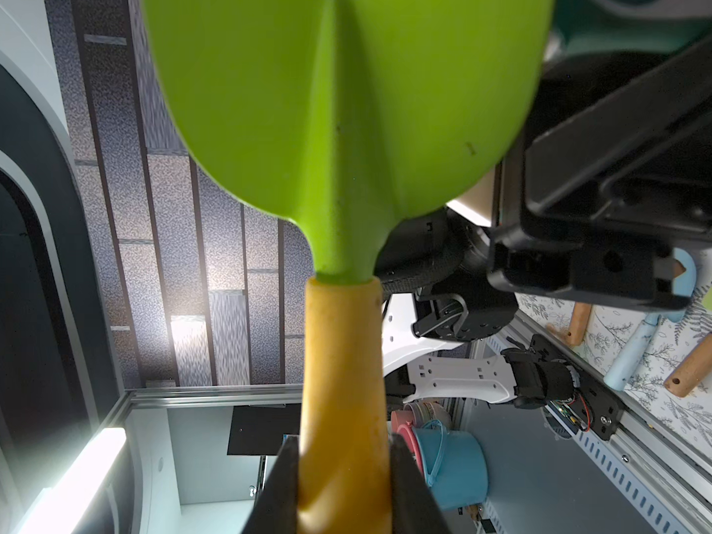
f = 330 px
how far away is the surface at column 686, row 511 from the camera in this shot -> 43.2 centimeters
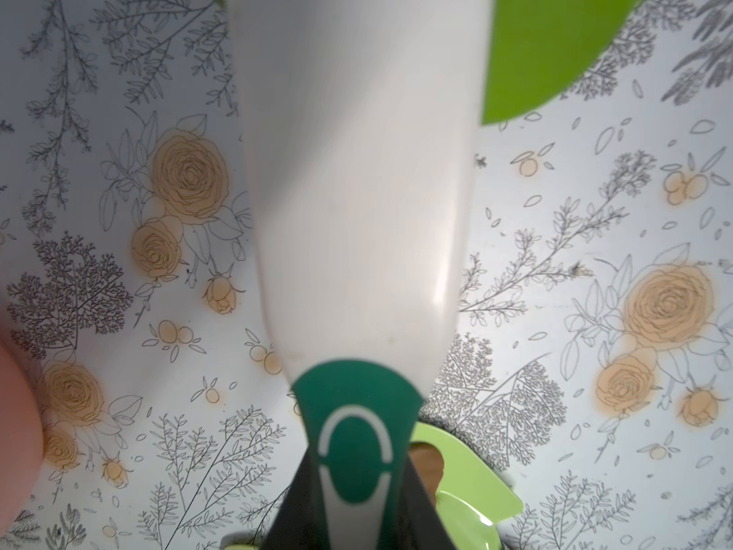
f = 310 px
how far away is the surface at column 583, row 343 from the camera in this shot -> 16.0 centimeters
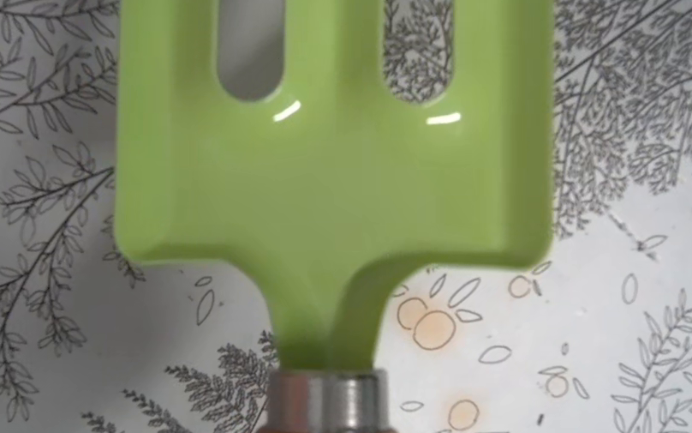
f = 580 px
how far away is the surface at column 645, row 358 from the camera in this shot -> 15.8 centimeters
